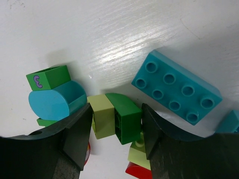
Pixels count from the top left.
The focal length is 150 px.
Operator: How long is the lime brick seen at (103, 116)?
Robot: Around 1.7 inches long.
Operator: Tell me how wide the lime brick seen at (103, 116) is.
Robot: I'd put it at 0.8 inches.
Operator: Please tell me the depth of the teal eight-stud brick seen at (176, 91) as seen from the camera.
Robot: The depth is 4.4 inches.
